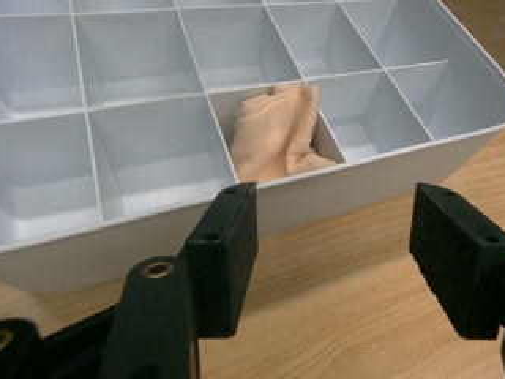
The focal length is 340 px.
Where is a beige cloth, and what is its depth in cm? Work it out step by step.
Pixel: (273, 153)
Edge pixels: (233, 141), (315, 124)
Span in pixels = sqrt((315 - 233)^2 + (141 - 124)^2) = 84 px
Physical span: about 4.9 cm
Distance = focal length * physical span / span in pixels = 340 * 4.9 / 84 = 19.8 cm
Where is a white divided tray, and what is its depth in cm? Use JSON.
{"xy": [114, 81], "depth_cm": 25.2}
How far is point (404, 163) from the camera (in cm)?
18.6
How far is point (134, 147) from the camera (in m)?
0.208
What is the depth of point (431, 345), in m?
0.204
